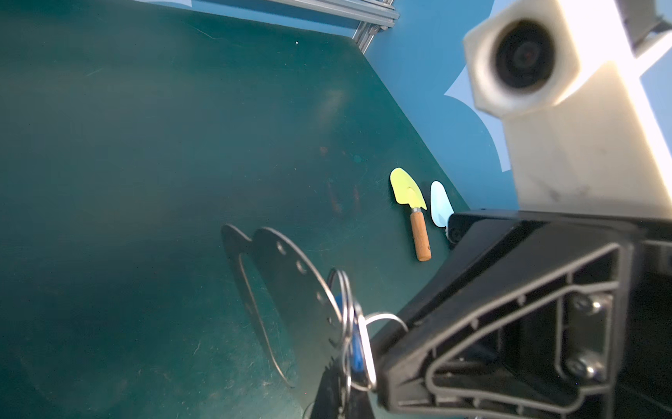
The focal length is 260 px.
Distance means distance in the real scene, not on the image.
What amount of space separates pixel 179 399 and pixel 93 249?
0.148m

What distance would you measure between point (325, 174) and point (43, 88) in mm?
324

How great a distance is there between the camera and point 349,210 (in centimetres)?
40.7

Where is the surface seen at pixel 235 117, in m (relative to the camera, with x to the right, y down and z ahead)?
(-0.145, -0.122, 0.387)

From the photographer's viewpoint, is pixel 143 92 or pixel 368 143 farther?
pixel 368 143

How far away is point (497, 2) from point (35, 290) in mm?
746

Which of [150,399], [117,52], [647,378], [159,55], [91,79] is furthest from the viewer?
[159,55]

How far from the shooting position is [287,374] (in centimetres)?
25.9

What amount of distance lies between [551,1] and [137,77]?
42.3 cm

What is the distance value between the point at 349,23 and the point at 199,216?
57.5cm

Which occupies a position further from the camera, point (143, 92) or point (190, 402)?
point (143, 92)

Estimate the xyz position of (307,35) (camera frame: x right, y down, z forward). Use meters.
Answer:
(-0.061, -0.345, 0.586)

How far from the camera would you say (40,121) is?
269 mm

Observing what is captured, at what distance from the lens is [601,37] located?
0.071m

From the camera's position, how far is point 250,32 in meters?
0.495

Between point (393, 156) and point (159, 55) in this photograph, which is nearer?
point (159, 55)

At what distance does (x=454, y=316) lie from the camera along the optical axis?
8.3 cm

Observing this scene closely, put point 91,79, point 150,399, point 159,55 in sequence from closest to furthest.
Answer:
point 150,399, point 91,79, point 159,55

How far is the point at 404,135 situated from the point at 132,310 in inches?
21.30

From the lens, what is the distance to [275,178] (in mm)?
368

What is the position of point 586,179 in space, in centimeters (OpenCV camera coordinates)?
(9.0, -1.0, 9.4)

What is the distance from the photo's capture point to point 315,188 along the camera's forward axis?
39.4cm

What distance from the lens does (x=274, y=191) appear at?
0.358 m
